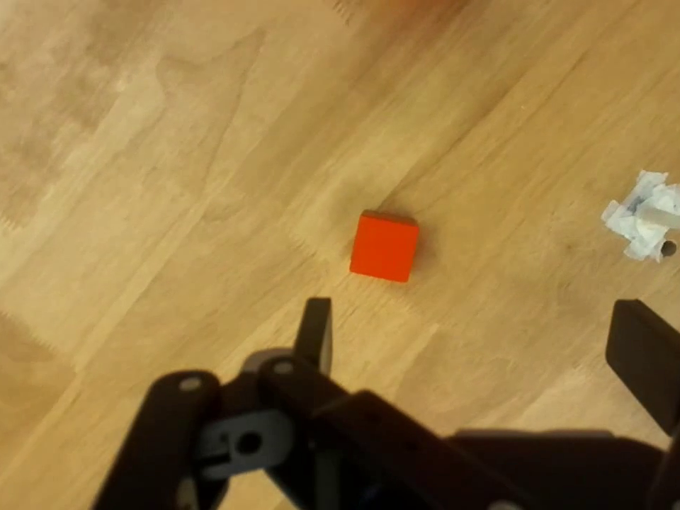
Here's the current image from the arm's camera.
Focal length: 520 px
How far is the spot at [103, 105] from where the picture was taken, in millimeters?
~309 millimeters.

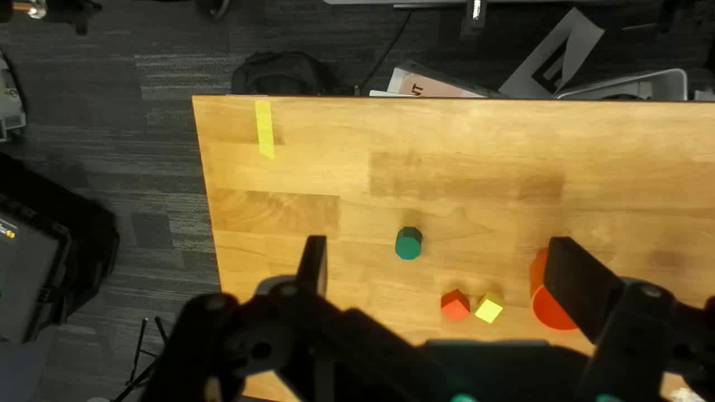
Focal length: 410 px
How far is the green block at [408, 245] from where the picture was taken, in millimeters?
~595 millimeters.

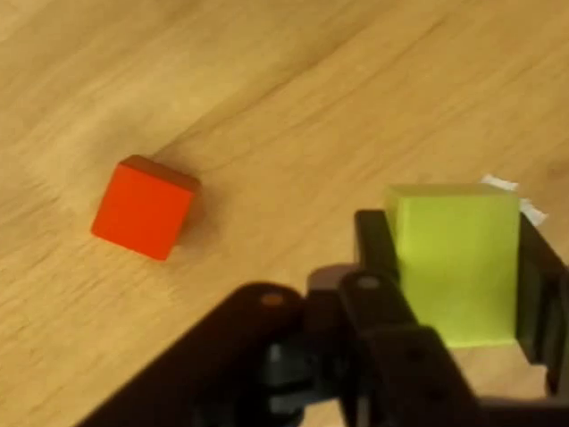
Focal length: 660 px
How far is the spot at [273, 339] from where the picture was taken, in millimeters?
~113 millimeters.

